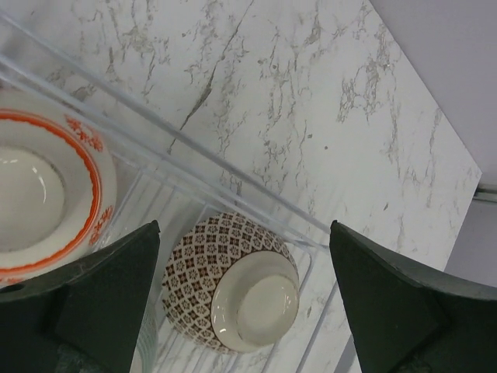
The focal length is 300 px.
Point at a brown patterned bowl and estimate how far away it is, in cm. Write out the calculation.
Location: (210, 257)
Opposite edges: (172, 252), (293, 321)
Size in the image = sqrt((293 - 172)^2 + (321 - 252)^2) = 139 px
Real size: about 10.3 cm
Depth = focal length * real size / size in the image = 300 * 10.3 / 139 = 22.2 cm
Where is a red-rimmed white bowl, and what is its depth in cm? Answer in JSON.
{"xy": [39, 195], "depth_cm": 14.0}
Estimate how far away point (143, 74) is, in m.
0.228
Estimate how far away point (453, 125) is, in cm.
46.7
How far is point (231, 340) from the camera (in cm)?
20.8
